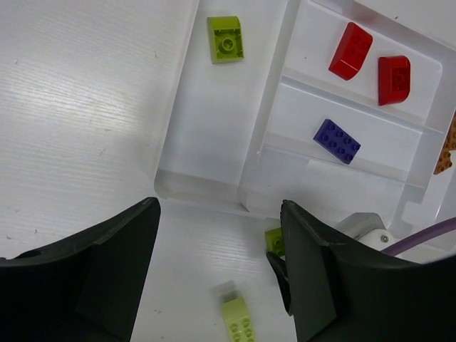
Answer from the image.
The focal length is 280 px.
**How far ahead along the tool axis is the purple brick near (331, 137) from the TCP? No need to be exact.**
Looks like 18 centimeters.

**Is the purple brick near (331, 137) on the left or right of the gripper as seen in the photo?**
Right!

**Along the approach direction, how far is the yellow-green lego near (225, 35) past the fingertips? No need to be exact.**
Estimated 22 centimeters.

